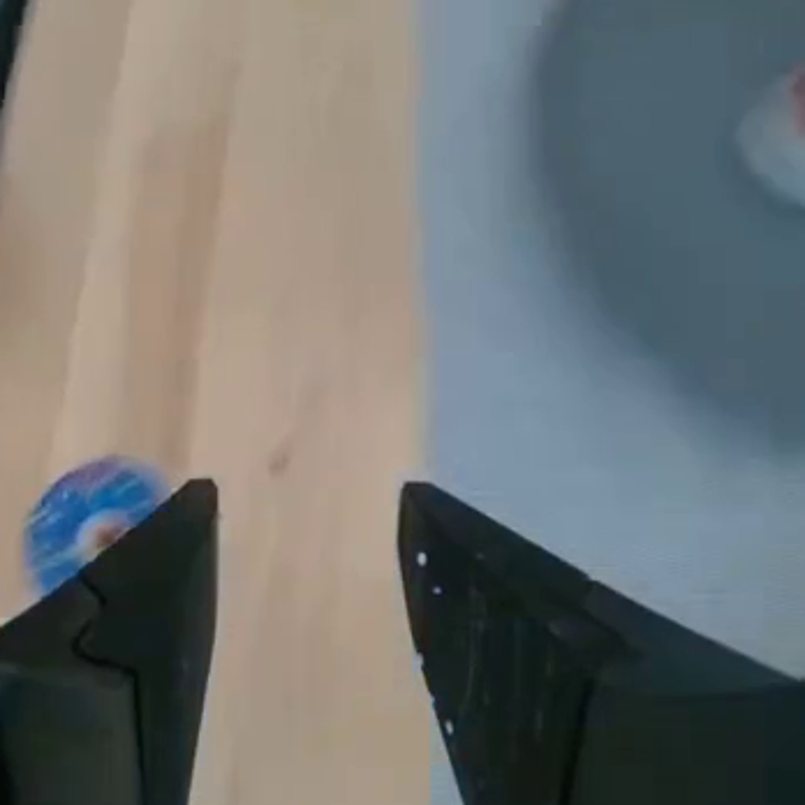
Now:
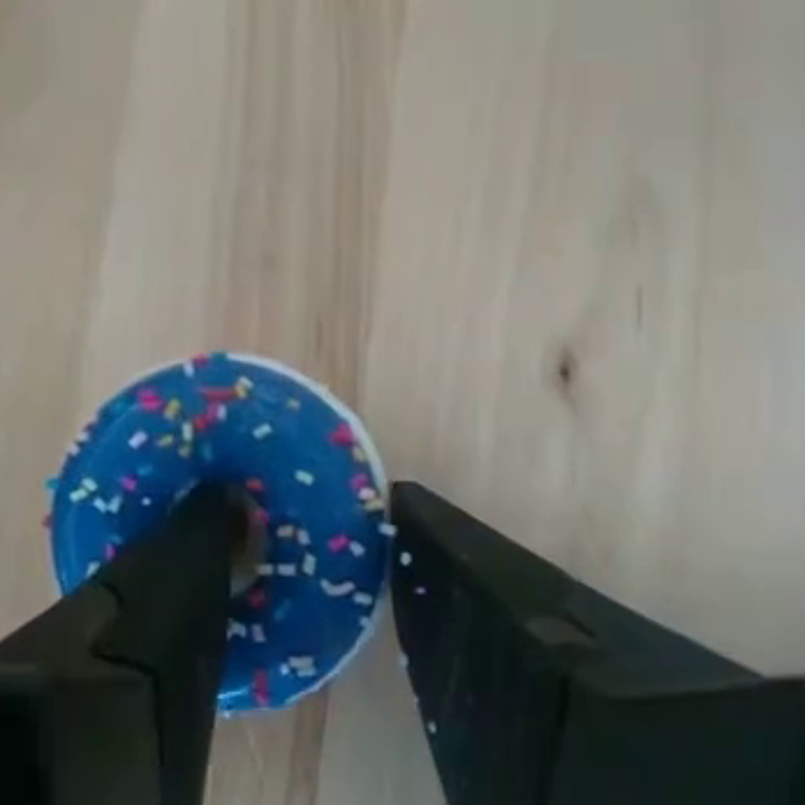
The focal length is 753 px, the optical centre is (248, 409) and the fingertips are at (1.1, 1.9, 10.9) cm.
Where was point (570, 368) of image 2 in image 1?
[282, 464]
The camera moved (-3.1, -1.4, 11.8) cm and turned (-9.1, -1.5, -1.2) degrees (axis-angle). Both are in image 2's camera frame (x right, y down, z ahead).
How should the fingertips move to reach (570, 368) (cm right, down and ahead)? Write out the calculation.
Match in image 1: (282, 464)
Lens distortion: small
With the camera's turn undone = (282, 464) rotated by (9.1, 1.5, 1.2) degrees = (302, 345)
Parallax in x = 302 - 570 = -268 px
Pixels from centre = 302 - 248 = 54 px
Depth = (focal length * move right - pixels from centre * move ahead) / parallax = (753 * (-3.1) - 54 * 11.8) / (-268) = (-2334.3 - 637.2) / (-268) = -2971.5 / (-268) = 11.1 cm
Right of the camera = (x - centre x) * depth / focal length = (570 - 248) * 11.1 / 753 = 4.7 cm
Down from the camera = (y - centre y) * depth / focal length = (368 - 409) * 11.1 / 753 = -0.6 cm
Offset = (right, down, depth) - fingertips = (4.7, -0.6, 11.1) - (1.1, 1.9, 10.9) = (3.6, -2.5, 0.2) cm
Would the fingertips close on that exact spot? no
